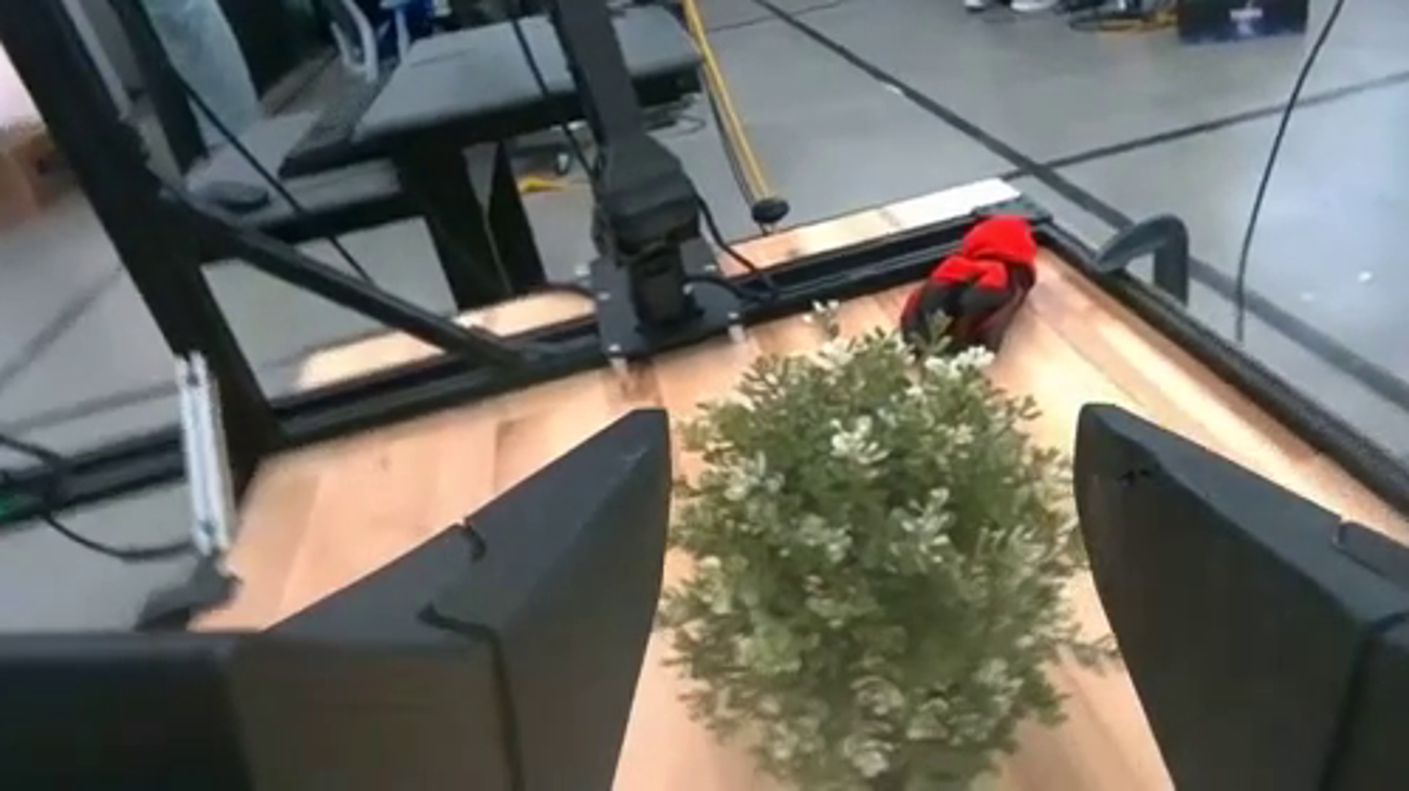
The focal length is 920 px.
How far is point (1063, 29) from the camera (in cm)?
482.6
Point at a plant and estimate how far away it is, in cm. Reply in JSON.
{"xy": [871, 620], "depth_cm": 32.6}
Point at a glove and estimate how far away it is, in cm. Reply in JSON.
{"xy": [964, 300], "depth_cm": 71.9}
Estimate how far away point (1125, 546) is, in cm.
9.2
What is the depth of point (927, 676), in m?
0.318
